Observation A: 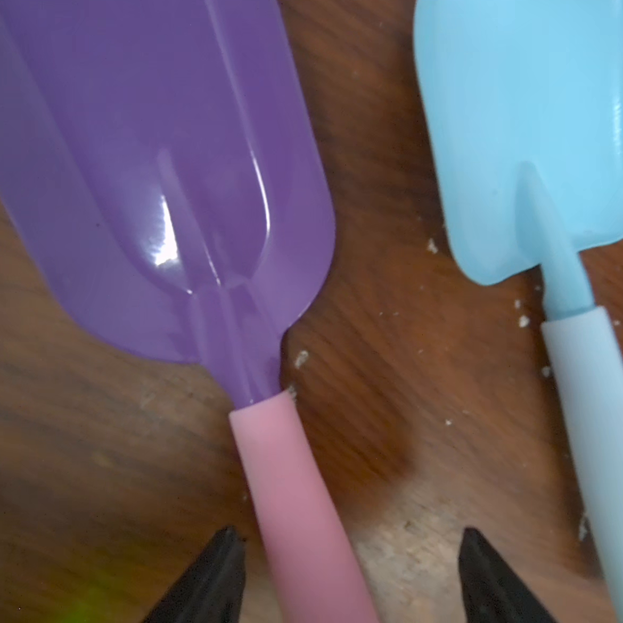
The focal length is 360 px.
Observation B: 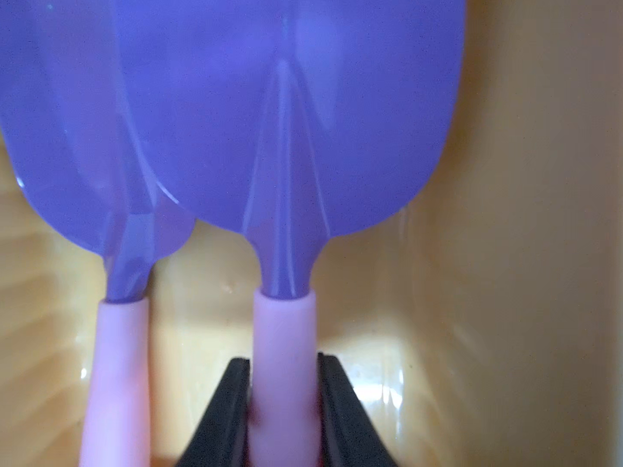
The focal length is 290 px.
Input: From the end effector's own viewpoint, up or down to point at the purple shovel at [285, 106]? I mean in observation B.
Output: Up.
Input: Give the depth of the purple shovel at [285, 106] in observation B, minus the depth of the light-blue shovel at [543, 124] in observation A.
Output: -33 millimeters.
